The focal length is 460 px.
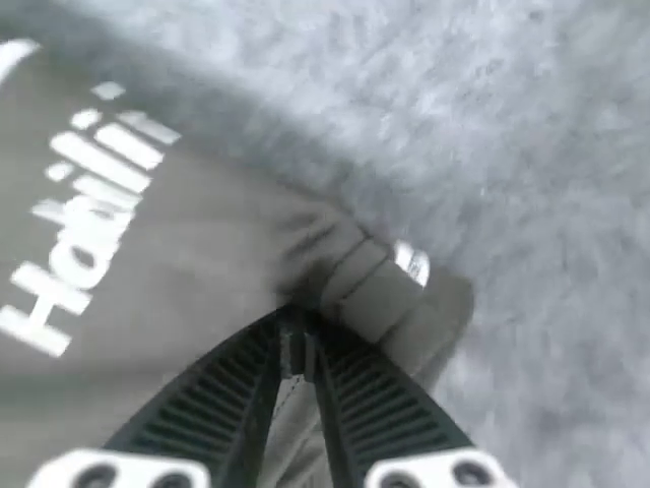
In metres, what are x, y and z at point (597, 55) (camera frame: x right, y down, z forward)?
(0.065, -0.047, 0.114)

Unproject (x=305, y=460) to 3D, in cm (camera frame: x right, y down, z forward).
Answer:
(-0.9, 6.5, 13.8)

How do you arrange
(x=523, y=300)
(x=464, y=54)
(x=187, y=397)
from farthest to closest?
(x=523, y=300)
(x=464, y=54)
(x=187, y=397)

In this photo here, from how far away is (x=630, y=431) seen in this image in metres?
0.148

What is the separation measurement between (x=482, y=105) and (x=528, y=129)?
1.4cm

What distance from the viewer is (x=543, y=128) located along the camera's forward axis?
11.9 cm

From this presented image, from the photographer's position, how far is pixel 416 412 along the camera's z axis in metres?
0.091

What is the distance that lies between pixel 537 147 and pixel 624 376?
79 mm

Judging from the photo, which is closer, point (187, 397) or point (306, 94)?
point (187, 397)

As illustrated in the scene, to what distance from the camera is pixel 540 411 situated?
0.145m

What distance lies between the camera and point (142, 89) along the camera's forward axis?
113 mm

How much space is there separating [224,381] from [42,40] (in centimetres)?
9.1

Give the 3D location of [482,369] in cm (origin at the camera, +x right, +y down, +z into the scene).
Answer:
(4.5, 3.8, 14.0)

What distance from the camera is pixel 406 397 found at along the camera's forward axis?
0.312 ft

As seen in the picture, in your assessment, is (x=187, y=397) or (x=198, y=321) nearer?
(x=187, y=397)

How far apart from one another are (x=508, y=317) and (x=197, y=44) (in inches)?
4.41

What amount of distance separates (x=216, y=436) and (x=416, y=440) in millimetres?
36

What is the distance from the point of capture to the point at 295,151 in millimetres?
119

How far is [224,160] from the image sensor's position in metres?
0.116

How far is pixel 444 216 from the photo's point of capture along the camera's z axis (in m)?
0.125

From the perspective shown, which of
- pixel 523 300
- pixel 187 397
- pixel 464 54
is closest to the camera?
pixel 187 397

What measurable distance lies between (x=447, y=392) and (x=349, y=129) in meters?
0.085
